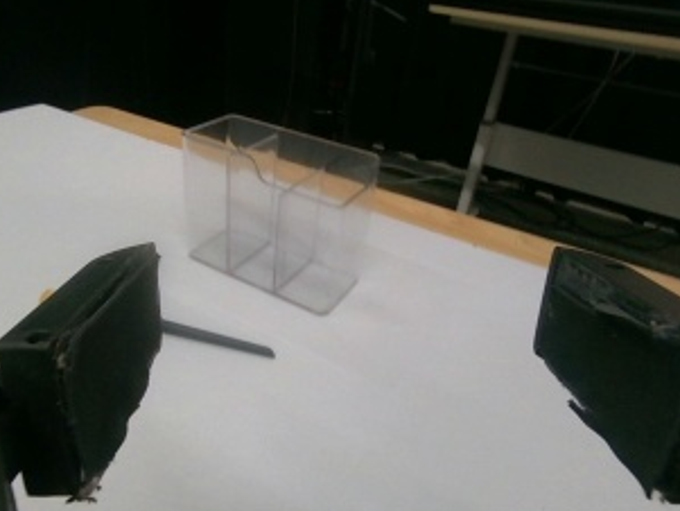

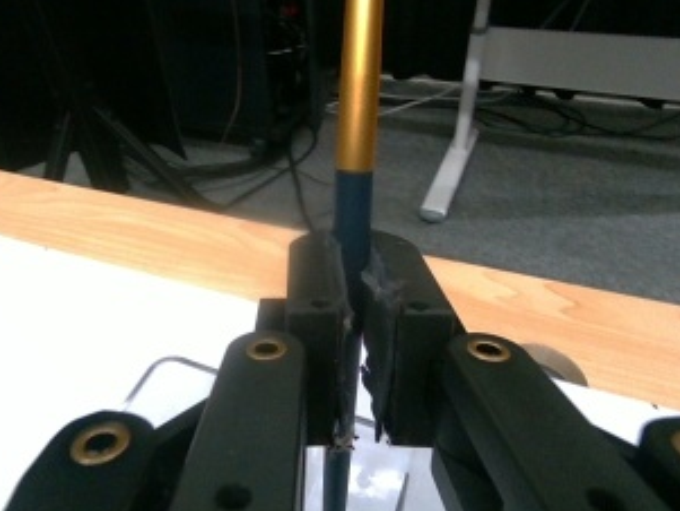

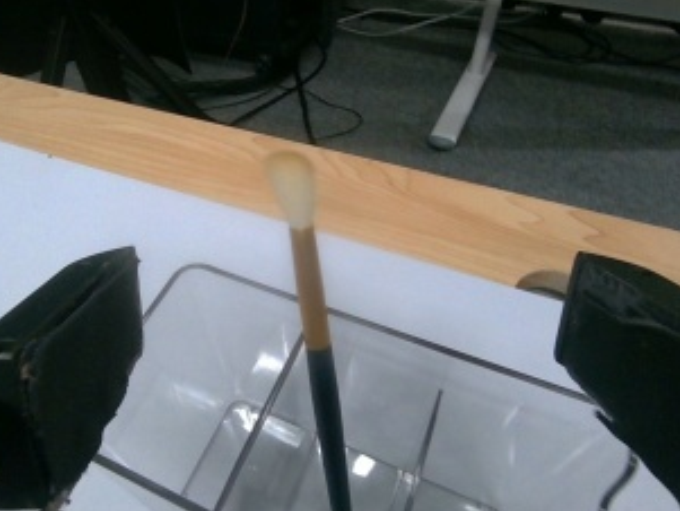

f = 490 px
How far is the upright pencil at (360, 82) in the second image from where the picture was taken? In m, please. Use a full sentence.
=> Measured from the camera, the upright pencil at (360, 82) in the second image is 0.08 metres away.
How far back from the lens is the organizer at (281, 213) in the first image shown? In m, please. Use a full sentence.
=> The organizer at (281, 213) in the first image shown has a depth from the camera of 0.31 metres.
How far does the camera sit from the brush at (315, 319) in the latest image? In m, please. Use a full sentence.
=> The z-distance from the camera to the brush at (315, 319) in the latest image is 0.14 metres.
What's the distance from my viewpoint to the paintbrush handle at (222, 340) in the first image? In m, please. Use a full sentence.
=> From the lens, the paintbrush handle at (222, 340) in the first image is about 0.31 metres away.
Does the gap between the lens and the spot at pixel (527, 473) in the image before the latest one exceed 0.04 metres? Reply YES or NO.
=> YES
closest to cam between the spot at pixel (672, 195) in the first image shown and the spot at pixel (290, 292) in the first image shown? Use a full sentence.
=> Depth-wise, of the spot at pixel (672, 195) in the first image shown and the spot at pixel (290, 292) in the first image shown, the nearer is the spot at pixel (290, 292) in the first image shown.
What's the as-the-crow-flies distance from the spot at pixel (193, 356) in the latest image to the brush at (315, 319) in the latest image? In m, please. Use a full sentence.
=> In the real scene, the spot at pixel (193, 356) in the latest image and the brush at (315, 319) in the latest image are separated by 0.05 metres, point to point.
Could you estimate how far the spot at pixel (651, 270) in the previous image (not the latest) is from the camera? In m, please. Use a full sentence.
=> From the lens, the spot at pixel (651, 270) in the previous image (not the latest) is about 1.23 metres away.
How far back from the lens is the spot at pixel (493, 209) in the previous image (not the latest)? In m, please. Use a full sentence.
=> The distance from the camera to the spot at pixel (493, 209) in the previous image (not the latest) is 1.40 metres.
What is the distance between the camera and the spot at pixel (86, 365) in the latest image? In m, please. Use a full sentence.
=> In camera coordinates, the spot at pixel (86, 365) in the latest image has a depth of 0.06 metres.
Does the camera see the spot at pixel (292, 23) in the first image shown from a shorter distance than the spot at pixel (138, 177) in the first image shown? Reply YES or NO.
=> NO
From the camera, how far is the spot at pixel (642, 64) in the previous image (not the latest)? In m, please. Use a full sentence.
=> Measured from the camera, the spot at pixel (642, 64) in the previous image (not the latest) is 1.25 metres away.
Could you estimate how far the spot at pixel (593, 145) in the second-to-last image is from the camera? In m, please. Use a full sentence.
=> The image puts the spot at pixel (593, 145) in the second-to-last image at a depth of 1.62 metres.
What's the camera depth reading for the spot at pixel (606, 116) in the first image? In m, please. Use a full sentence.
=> Along the camera's viewing axis, the spot at pixel (606, 116) in the first image is 1.69 metres out.
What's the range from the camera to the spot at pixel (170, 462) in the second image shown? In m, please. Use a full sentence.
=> Along the camera's viewing axis, the spot at pixel (170, 462) in the second image shown is 0.06 metres out.
